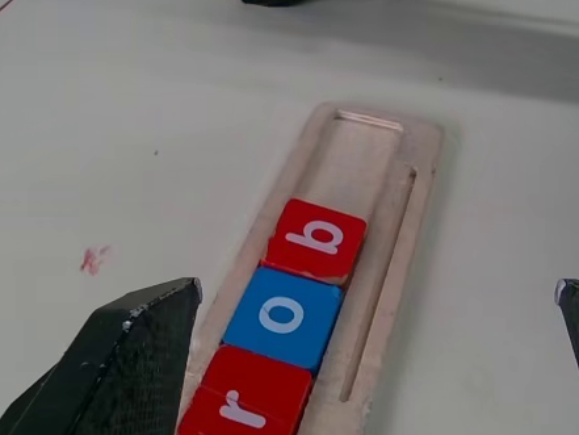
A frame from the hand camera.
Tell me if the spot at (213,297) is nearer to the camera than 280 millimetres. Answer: Yes
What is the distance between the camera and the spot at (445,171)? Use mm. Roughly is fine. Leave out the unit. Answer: 217
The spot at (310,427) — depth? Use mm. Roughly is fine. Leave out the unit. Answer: 148
